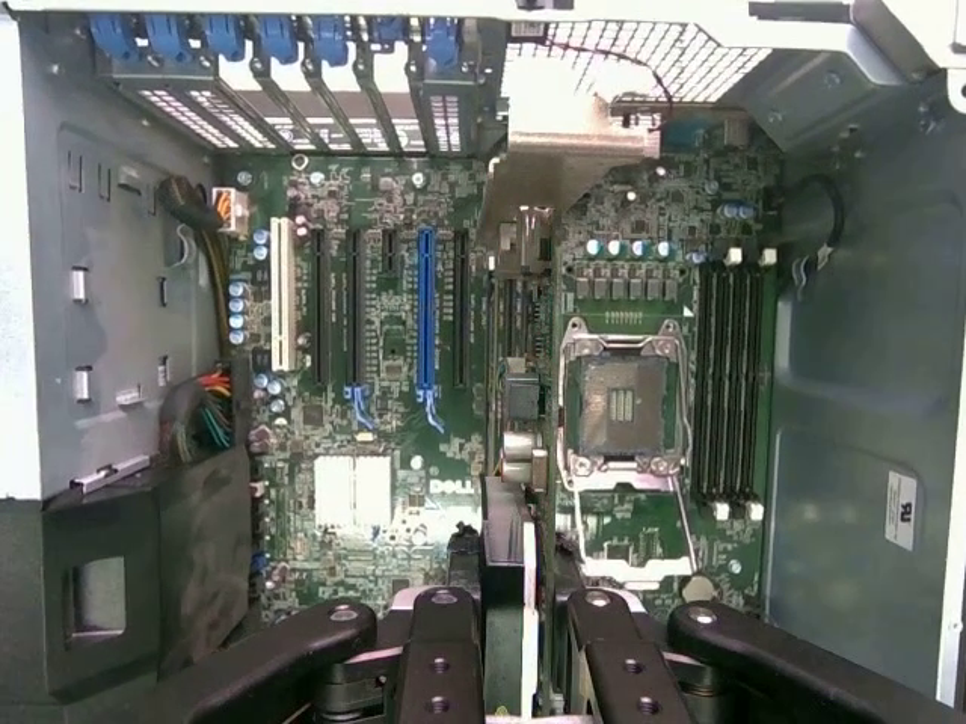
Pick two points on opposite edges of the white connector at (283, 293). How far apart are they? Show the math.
Actual size: about 8.5 cm
Edges: (281, 217), (285, 369)
Apparent size = sqrt((285 - 281)^2 + (369 - 217)^2) = 152 px
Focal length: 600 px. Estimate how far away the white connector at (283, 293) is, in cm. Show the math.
Depth = focal length * actual size / apparent size = 600 * 8.5 / 152 = 33.6 cm
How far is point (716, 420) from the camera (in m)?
0.35
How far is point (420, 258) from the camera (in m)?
0.34
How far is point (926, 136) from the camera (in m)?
0.23
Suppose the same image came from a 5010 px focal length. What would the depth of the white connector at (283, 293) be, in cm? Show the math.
Depth = focal length * actual size / apparent size = 5010 * 8.5 / 152 = 280.2 cm
